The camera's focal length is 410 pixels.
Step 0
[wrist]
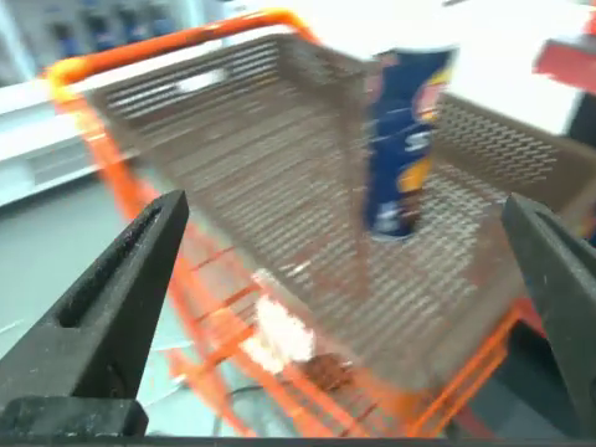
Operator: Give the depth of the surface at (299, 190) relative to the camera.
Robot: About 0.484 m.
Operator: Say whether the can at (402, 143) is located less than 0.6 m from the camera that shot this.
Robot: Yes.
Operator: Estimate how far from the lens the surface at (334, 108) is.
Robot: About 0.587 m.
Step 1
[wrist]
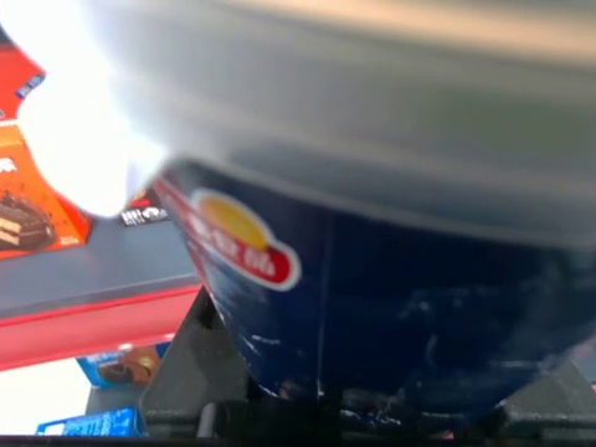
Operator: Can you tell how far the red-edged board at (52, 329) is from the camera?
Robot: About 0.285 m.
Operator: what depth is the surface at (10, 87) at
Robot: About 0.403 m.
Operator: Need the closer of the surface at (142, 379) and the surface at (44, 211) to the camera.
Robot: The surface at (44, 211).
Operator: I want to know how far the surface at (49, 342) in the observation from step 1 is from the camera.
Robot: About 0.286 m.
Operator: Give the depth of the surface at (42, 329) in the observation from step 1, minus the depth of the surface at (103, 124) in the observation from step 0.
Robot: -0.160 m.
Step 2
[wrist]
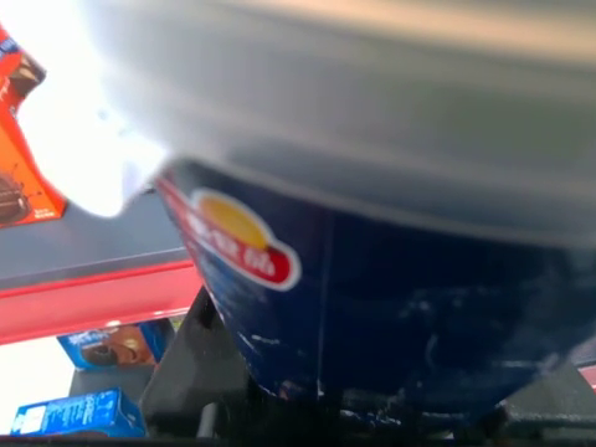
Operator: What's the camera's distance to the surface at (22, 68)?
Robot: About 0.390 m.
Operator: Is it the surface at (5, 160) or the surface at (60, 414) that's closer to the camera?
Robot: The surface at (5, 160).
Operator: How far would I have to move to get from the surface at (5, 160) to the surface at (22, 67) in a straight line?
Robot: About 0.177 m.
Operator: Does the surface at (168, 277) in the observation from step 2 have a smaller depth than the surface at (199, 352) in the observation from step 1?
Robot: No.
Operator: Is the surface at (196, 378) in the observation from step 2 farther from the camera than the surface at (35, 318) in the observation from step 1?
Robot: No.
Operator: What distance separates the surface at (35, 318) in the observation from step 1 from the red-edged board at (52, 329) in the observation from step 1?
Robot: About 0.013 m.
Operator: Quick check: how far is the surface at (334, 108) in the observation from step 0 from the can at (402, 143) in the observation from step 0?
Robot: About 0.283 m.
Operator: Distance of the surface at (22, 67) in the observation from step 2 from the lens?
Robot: About 0.391 m.
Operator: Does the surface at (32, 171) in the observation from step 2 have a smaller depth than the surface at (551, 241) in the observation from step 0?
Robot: No.
